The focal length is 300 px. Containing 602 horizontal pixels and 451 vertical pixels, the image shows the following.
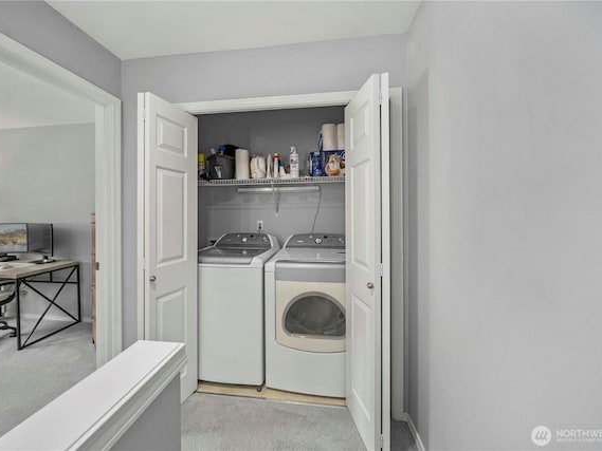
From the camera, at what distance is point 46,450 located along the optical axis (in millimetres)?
440

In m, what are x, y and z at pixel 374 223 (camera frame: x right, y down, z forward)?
(0.37, -0.01, 1.53)

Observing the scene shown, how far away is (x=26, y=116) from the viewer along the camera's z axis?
11.4ft

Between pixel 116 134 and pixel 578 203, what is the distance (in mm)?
2532

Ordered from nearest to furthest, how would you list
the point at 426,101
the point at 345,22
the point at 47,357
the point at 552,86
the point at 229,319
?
the point at 552,86 → the point at 426,101 → the point at 345,22 → the point at 229,319 → the point at 47,357

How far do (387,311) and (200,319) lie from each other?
1407 millimetres

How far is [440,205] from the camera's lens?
53.8 inches

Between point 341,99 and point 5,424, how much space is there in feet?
9.85

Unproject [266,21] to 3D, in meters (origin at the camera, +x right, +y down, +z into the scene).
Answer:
(-0.22, -1.24, 1.80)

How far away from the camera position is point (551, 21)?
0.69 m

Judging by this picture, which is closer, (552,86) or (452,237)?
(552,86)

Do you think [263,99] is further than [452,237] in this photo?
Yes

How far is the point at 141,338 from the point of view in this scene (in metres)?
1.76

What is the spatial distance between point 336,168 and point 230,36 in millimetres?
1159

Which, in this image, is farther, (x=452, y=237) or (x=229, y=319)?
(x=229, y=319)

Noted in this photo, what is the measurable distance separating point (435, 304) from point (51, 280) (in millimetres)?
4476

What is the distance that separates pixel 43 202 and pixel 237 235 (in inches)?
117

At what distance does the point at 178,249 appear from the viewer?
2004mm

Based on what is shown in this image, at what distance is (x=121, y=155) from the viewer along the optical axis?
2.19 metres

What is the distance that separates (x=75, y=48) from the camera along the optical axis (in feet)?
6.02

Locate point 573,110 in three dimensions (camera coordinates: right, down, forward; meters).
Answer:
(0.56, -0.24, 0.63)

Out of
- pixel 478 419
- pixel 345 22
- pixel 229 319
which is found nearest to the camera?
pixel 478 419

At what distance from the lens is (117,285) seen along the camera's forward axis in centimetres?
217
